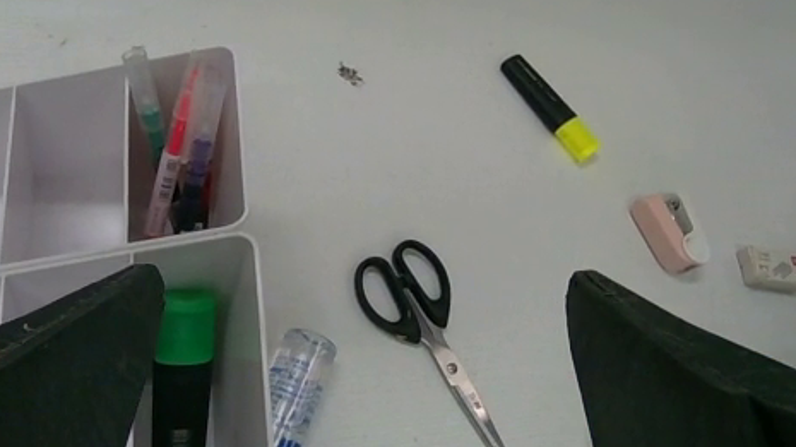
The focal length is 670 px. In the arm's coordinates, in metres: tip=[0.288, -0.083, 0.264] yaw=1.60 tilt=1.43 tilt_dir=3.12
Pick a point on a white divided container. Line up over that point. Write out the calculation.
White divided container: pixel (43, 137)
Going straight down, the gripper lands at: (254, 413)
Gap right in the image ~ -0.115 m
Gap up in the image ~ 0.145 m
Image right, in the arm's axes = (cos(yaw), sin(yaw)) = (cos(1.60), sin(1.60)) = (-0.029, 1.000)
Image up, in the arm's axes = (-sin(yaw), cos(yaw)) = (-1.000, -0.029)
Move = gap right * image right + gap up * image up = -0.115 * (-0.029, 1.000) + 0.145 * (-1.000, -0.029) = (-0.142, -0.119) m
Goal = tip + move = (0.288, -0.083) + (-0.142, -0.119) = (0.146, -0.202) m
Length of the move = sqrt((-0.142)**2 + (-0.119)**2) = 0.185 m
Lined up to begin with (within 0.02 m)? 0.185 >= 0.02, so no
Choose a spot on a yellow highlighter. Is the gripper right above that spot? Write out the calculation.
Yellow highlighter: pixel (553, 112)
Going straight down, the gripper lands at: (254, 413)
Gap right in the image ~ 0.229 m
Gap up in the image ~ 0.277 m
Image right, in the arm's axes = (cos(yaw), sin(yaw)) = (cos(1.60), sin(1.60)) = (-0.029, 1.000)
Image up, in the arm's axes = (-sin(yaw), cos(yaw)) = (-1.000, -0.029)
Move = gap right * image right + gap up * image up = 0.229 * (-0.029, 1.000) + 0.277 * (-1.000, -0.029) = (-0.284, 0.221) m
Goal = tip + move = (0.288, -0.083) + (-0.284, 0.221) = (0.004, 0.138) m
Length of the move = sqrt((-0.284)**2 + 0.221**2) = 0.360 m
Lined up (within 0.02 m)? 0.360 >= 0.02, so no
